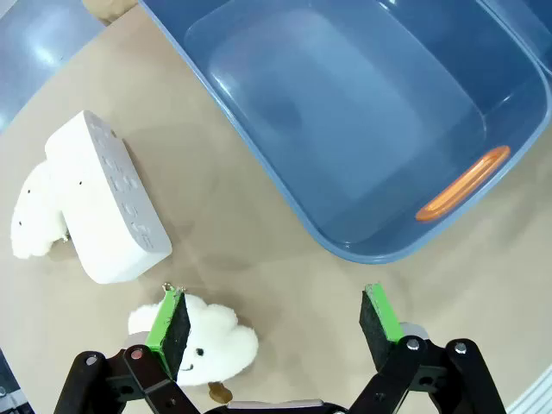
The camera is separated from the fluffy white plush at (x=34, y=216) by 232 millimetres.
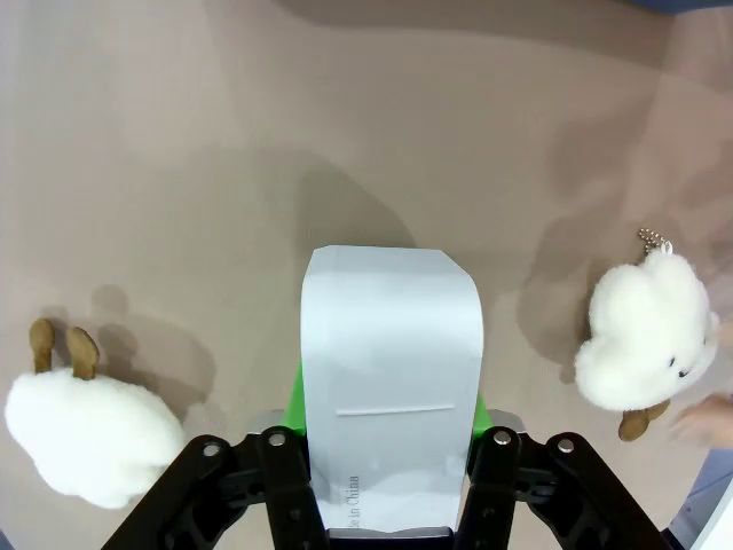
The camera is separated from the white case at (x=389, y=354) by 96 millimetres.
